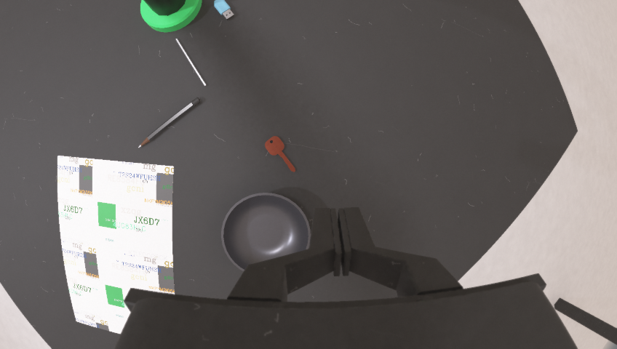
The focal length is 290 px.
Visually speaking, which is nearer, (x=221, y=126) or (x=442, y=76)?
(x=221, y=126)

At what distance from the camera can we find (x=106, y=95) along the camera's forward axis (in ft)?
1.101

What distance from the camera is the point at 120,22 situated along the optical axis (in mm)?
325

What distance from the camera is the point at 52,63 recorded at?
0.311 metres

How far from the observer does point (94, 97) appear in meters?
0.332

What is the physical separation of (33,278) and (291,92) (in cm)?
56.9

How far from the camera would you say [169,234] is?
370mm

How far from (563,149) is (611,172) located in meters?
2.038

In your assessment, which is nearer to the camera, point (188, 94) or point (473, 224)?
point (188, 94)

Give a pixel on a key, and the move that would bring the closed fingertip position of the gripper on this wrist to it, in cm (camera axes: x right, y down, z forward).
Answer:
[277,150], offset (-5.1, -4.9, 27.0)

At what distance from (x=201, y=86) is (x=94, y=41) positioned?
20.3 centimetres

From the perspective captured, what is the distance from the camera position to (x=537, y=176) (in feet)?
1.508

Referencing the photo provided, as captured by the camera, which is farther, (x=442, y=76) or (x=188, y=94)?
(x=442, y=76)

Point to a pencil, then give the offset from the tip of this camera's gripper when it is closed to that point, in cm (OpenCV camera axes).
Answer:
(171, 121), offset (-19.1, -8.8, 24.0)

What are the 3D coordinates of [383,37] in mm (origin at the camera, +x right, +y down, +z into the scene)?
(110, -203, 386)

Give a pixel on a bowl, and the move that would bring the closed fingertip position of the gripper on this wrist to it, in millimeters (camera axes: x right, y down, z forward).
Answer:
(263, 229), offset (-71, 57, 277)

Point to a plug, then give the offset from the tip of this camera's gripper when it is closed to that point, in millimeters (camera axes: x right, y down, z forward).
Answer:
(223, 9), offset (-127, -244, 233)

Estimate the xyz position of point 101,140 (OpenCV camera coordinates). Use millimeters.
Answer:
(-298, -49, 341)

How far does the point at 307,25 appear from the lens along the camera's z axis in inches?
14.51

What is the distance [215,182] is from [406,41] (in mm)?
347

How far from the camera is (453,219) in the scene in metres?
0.434
